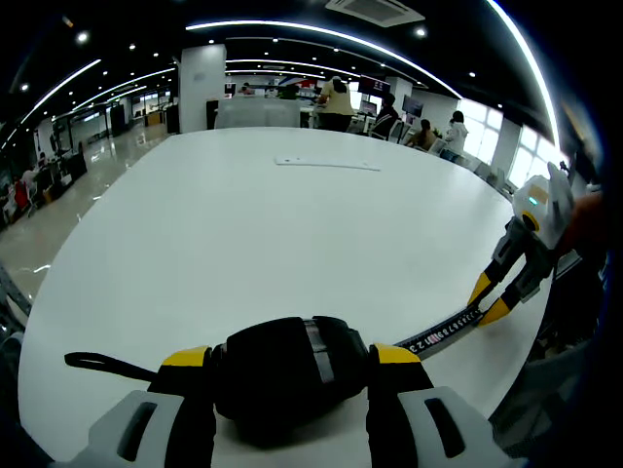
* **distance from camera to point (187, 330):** 6.1 inches
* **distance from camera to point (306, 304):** 7.4 inches
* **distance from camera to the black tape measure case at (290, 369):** 2.7 inches
